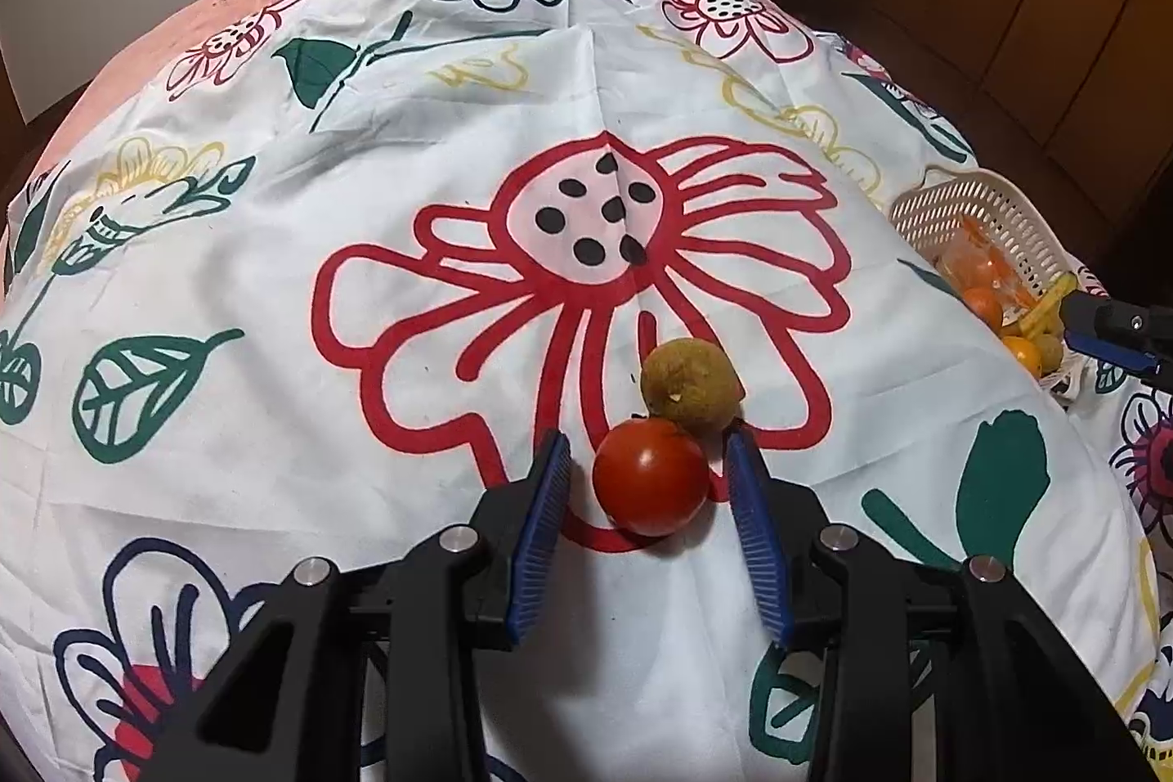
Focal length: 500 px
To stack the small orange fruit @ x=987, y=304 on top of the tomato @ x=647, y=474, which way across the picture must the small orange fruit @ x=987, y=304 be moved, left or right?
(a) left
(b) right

(a)

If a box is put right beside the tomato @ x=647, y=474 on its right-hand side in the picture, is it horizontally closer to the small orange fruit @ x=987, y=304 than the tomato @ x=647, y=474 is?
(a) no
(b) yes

(b)

